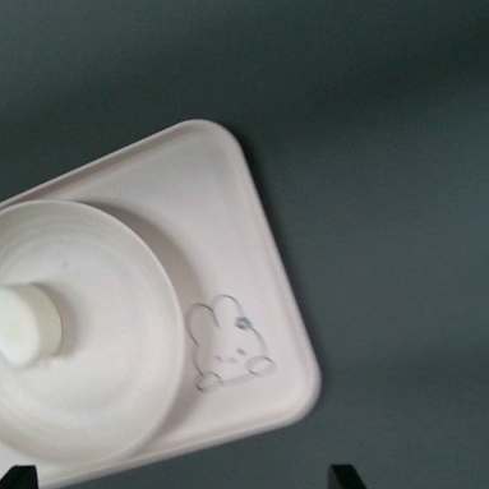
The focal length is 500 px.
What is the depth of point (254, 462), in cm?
36.2
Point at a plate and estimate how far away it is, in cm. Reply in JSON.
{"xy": [93, 401], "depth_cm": 37.9}
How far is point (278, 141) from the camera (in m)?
0.334
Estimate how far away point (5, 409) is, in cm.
39.5
